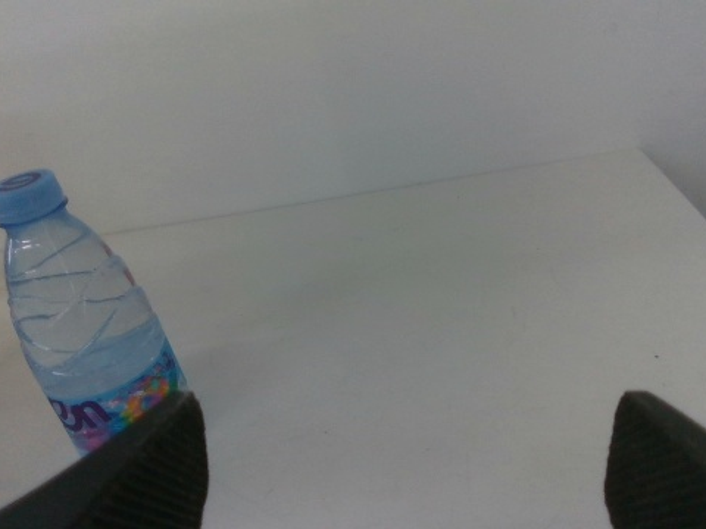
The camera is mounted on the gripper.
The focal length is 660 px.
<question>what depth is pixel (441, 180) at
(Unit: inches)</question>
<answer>25.4 inches</answer>
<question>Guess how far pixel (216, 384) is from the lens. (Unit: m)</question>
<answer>0.424 meters</answer>
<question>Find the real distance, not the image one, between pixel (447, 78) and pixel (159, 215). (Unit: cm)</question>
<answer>31.0 centimeters</answer>
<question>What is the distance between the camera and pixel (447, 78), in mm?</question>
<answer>593 millimeters</answer>
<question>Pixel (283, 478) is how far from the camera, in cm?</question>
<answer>34.6 centimeters</answer>
